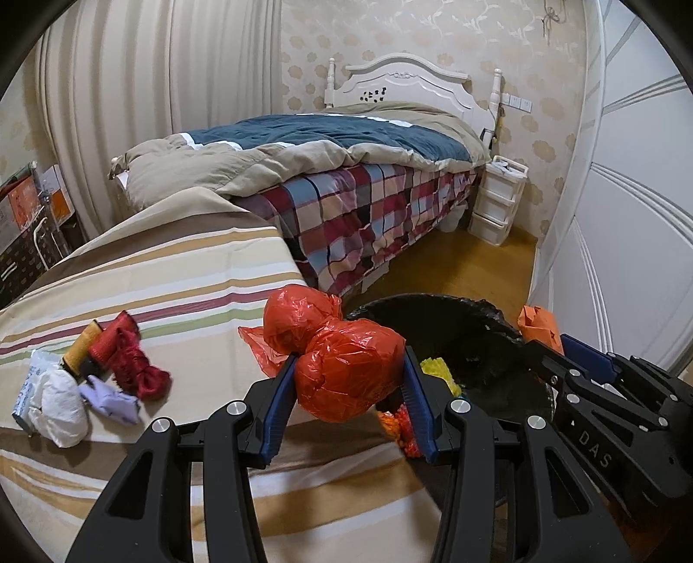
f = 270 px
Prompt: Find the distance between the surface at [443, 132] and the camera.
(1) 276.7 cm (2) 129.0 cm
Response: 2

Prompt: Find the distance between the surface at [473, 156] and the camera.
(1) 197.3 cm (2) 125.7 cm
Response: 2

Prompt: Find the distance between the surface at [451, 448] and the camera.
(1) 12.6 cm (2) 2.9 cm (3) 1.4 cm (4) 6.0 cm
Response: 4

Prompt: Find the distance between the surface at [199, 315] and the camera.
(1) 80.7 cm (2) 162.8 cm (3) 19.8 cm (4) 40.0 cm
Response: 3

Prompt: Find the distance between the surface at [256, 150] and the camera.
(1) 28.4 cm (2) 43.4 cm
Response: 2

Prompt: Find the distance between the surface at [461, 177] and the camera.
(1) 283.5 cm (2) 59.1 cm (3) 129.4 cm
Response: 3

